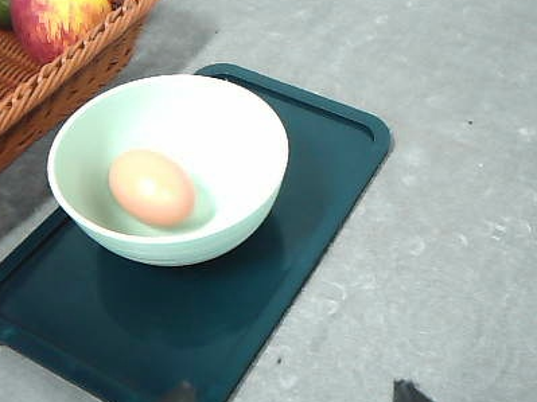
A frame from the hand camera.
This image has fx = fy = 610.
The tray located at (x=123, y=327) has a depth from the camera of 34.7 centimeters.
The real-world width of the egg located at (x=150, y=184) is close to 5.5 centimeters.
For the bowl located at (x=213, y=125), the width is 12.7 centimeters.
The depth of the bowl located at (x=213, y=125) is 39.0 centimeters.
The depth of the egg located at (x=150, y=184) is 36.8 centimeters.
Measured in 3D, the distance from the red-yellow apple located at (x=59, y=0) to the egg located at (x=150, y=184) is 15.4 centimeters.
